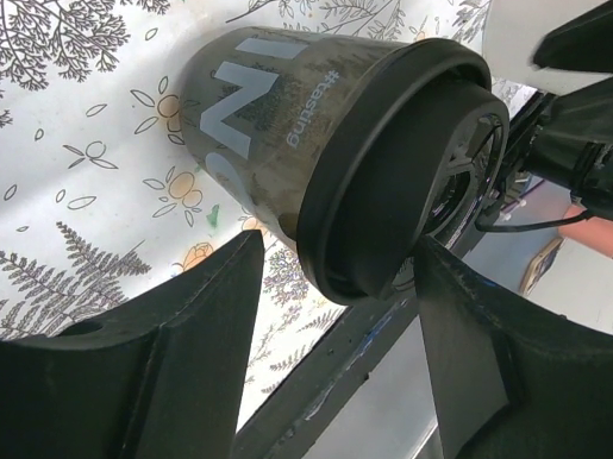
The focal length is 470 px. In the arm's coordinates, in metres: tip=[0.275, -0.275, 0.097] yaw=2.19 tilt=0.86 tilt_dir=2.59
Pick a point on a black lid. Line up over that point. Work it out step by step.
Black lid: pixel (398, 175)
Where the gripper would land: (335, 242)
Gap right in the image ≈ -0.002 m
Gap up in the image ≈ 0.036 m
Image right, in the arm's axes = (cos(yaw), sin(yaw)) = (cos(2.19), sin(2.19)) = (-0.580, 0.814)
Image up, in the arm's axes = (-sin(yaw), cos(yaw)) = (-0.814, -0.580)
Move = gap right × image right + gap up × image up = -0.002 × (-0.580, 0.814) + 0.036 × (-0.814, -0.580) = (-0.028, -0.023) m
Target = tip + move = (0.275, -0.275) + (-0.028, -0.023) = (0.247, -0.298) m
Length of the move = √((-0.028)² + (-0.023)²) = 0.036 m
Lined up to begin with (within 0.02 m)? 0.036 ≥ 0.02, so no
